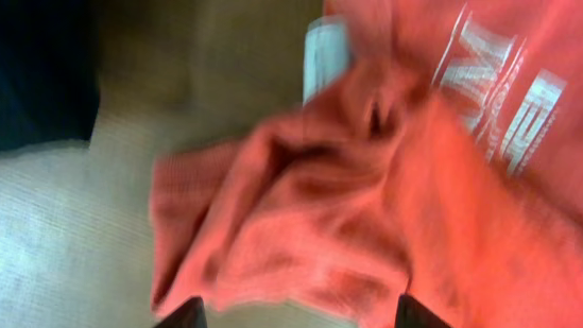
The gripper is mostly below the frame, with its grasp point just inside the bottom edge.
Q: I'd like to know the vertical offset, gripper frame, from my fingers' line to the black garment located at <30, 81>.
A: You need 5.5 cm up.
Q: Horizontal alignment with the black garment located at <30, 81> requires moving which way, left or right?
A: Confirmed: left.
